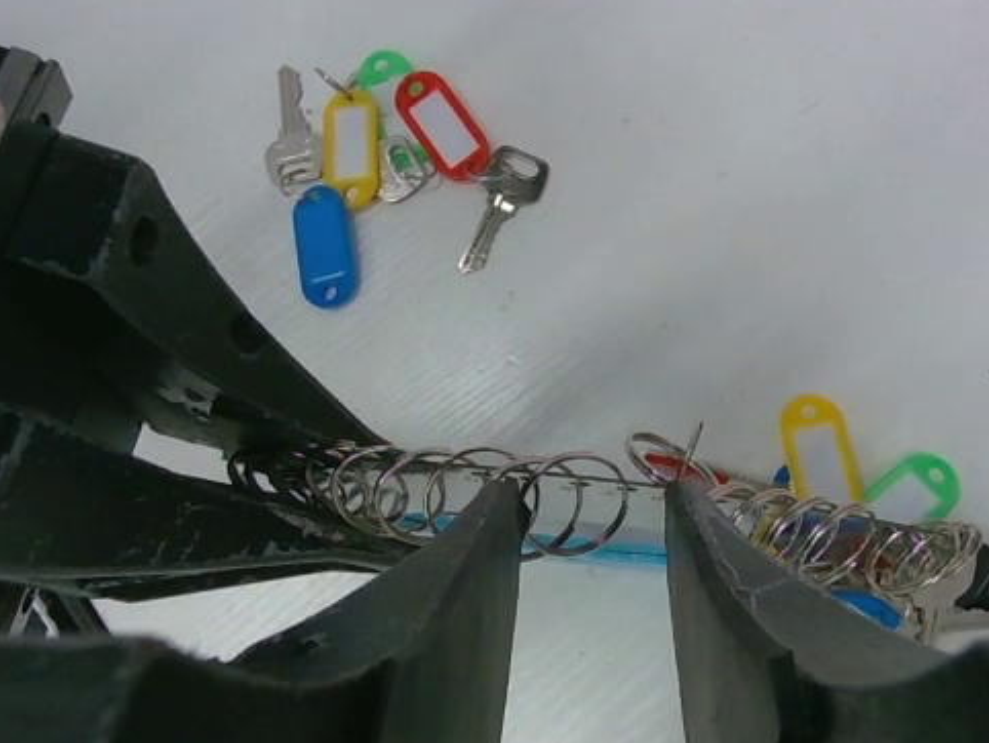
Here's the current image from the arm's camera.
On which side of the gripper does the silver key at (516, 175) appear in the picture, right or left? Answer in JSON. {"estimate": "left"}
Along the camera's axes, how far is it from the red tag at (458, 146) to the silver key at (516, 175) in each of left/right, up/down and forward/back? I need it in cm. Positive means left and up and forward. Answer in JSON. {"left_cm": -2.2, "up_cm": -1.1, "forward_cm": 0.1}
